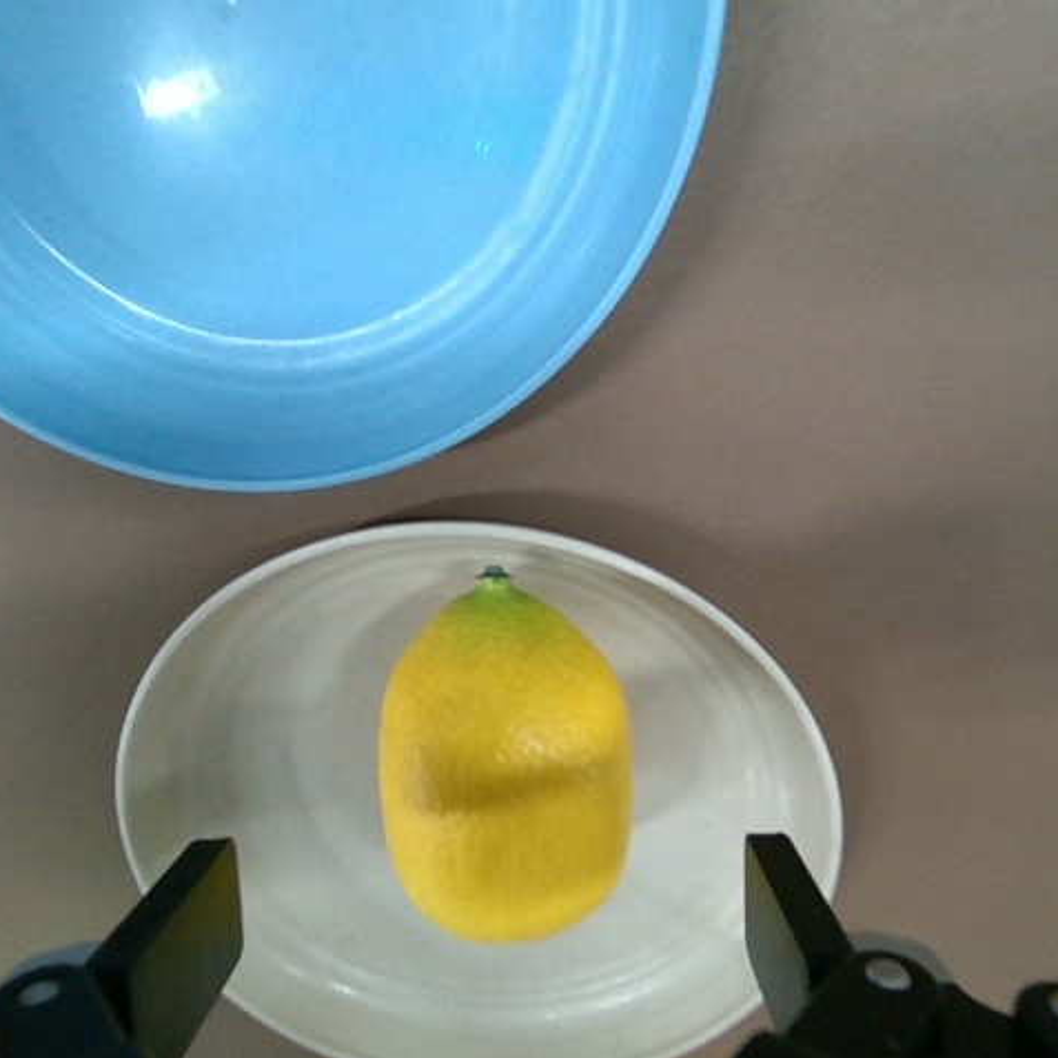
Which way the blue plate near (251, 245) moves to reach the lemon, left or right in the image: right.
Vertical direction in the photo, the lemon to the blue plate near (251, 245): up.
